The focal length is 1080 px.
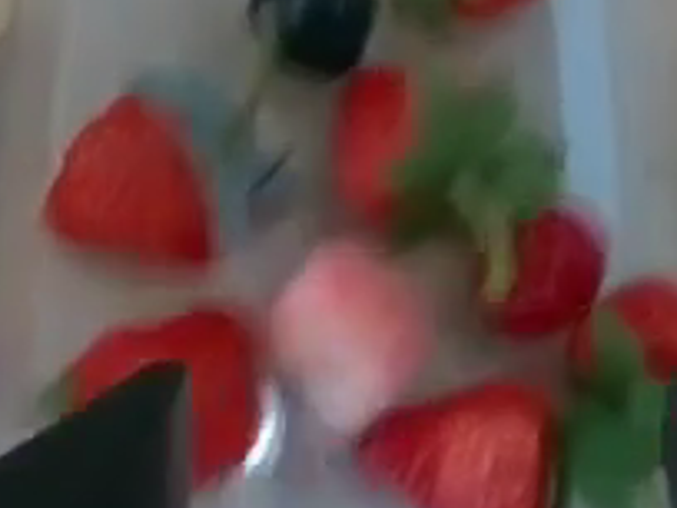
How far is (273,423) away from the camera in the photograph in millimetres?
201

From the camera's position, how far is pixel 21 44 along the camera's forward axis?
0.207 m

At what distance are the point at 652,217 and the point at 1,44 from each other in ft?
0.453

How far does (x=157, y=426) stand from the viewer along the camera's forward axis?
3.55 inches

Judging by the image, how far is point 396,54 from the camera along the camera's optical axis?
0.224 metres

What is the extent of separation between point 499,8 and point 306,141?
4.6 cm

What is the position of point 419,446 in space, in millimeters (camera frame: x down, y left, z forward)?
(32, -13, 180)

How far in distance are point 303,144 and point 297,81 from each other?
0.013 meters

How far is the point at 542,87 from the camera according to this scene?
0.231m

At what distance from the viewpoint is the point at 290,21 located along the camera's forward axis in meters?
0.202

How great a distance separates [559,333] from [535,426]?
0.089 ft

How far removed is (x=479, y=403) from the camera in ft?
0.592

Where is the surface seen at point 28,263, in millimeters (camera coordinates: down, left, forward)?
(2, 57, 197)

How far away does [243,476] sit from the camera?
19.7 centimetres

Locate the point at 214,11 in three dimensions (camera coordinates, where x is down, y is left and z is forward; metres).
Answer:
(-0.050, 0.025, 0.218)

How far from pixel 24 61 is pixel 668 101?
0.452 ft

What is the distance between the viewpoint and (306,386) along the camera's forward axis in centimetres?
17.9

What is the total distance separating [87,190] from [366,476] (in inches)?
2.74
